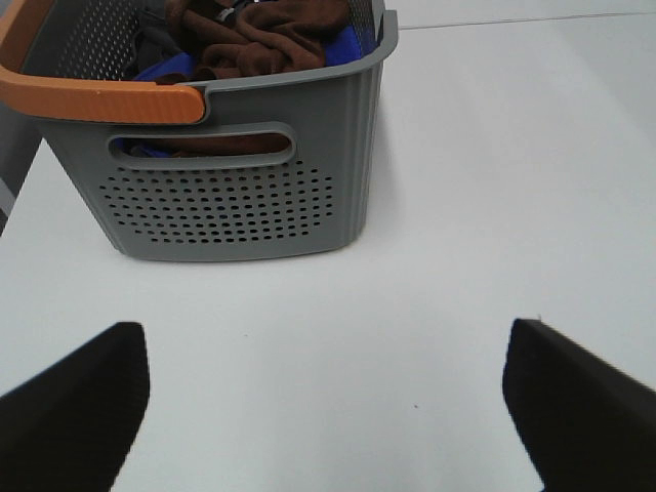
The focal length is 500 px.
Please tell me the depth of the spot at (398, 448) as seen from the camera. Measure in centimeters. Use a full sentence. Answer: Seen from the camera, the spot at (398, 448) lies at a depth of 34.5 centimeters.
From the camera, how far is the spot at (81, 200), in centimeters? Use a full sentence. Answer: Along the camera's viewing axis, the spot at (81, 200) is 50.1 centimeters out.
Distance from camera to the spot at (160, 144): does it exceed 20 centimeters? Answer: yes
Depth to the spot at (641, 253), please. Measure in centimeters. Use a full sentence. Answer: The distance from the camera to the spot at (641, 253) is 44.7 centimeters.
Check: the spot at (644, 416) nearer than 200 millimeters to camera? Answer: yes
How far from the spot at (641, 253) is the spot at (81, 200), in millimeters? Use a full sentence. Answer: The segment joining the spot at (81, 200) and the spot at (641, 253) has a length of 521 millimeters.
